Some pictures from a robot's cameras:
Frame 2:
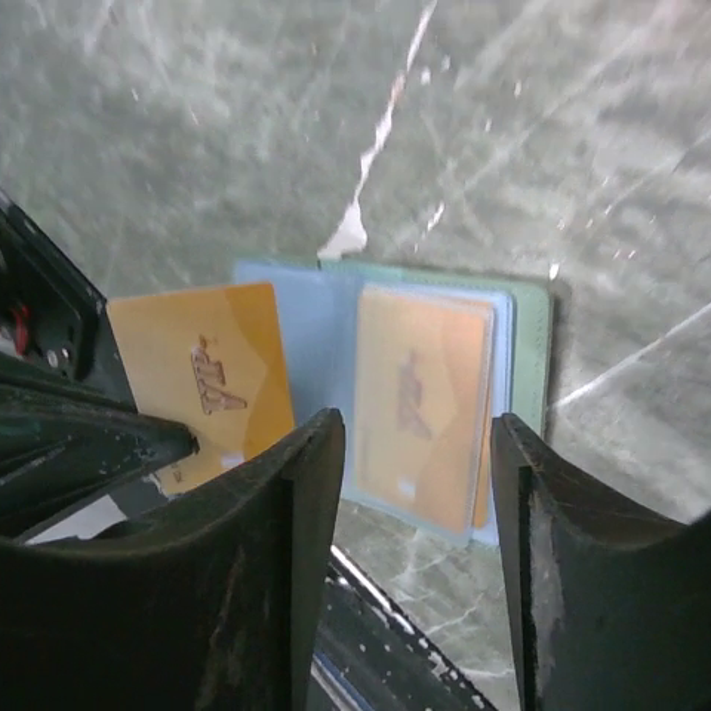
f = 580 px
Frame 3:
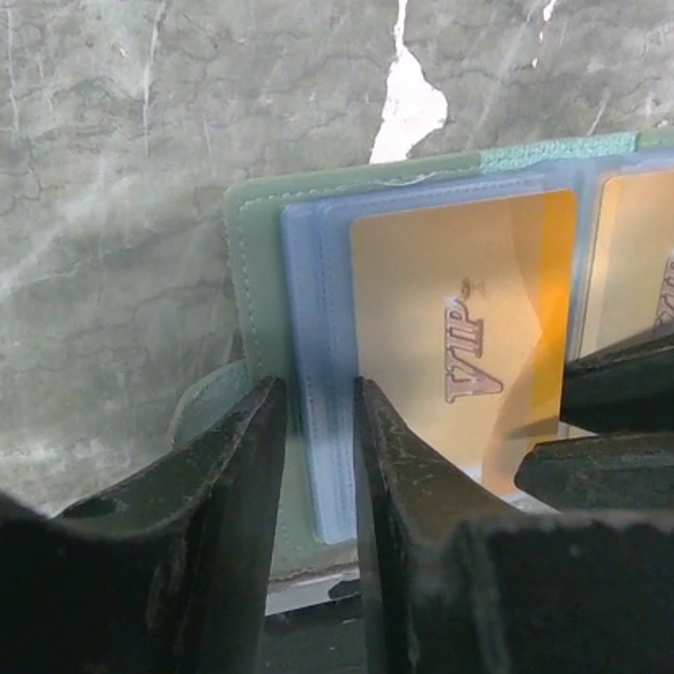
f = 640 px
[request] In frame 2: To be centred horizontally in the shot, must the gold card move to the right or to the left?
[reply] right
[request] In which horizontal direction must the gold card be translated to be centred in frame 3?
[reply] left
